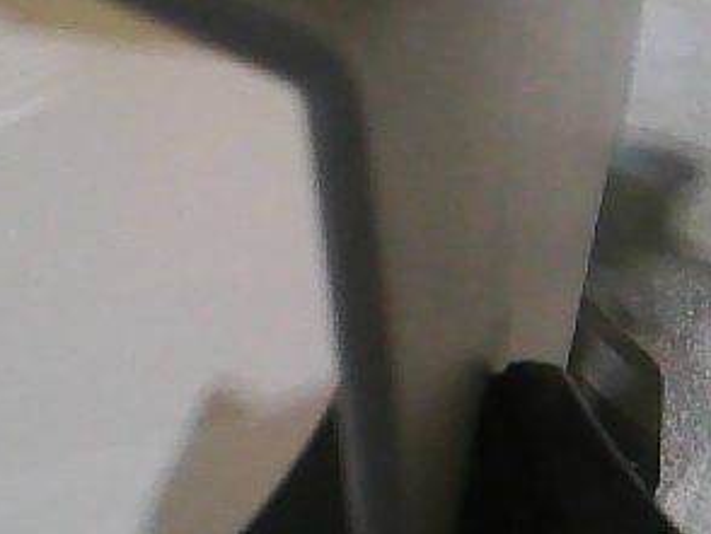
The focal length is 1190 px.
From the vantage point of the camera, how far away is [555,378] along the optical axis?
0.107 m

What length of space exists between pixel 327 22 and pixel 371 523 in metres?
0.041

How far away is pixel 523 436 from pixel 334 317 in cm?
3.3

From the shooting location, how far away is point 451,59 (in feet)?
0.246

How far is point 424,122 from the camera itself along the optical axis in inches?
2.81

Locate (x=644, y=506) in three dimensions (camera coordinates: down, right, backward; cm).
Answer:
(1.7, 2.1, -8.6)

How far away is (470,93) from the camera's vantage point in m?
0.082

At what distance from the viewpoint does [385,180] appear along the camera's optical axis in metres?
0.066

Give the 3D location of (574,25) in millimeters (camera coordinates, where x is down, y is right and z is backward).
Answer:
(-26, 23, -125)

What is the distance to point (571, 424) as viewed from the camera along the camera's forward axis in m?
0.097

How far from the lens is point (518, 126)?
10.4 centimetres

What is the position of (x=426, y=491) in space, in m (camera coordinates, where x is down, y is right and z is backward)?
(0.018, 0.006, -0.099)

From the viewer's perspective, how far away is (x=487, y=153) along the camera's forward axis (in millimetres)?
93

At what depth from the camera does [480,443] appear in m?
0.098
